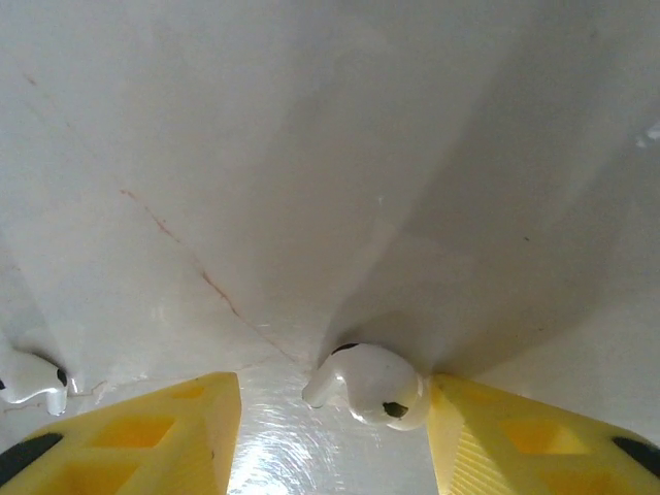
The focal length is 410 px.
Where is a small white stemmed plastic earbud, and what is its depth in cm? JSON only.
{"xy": [388, 392], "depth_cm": 8.3}
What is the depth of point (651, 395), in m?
0.07
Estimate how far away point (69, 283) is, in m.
0.11
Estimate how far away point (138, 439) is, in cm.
7.2
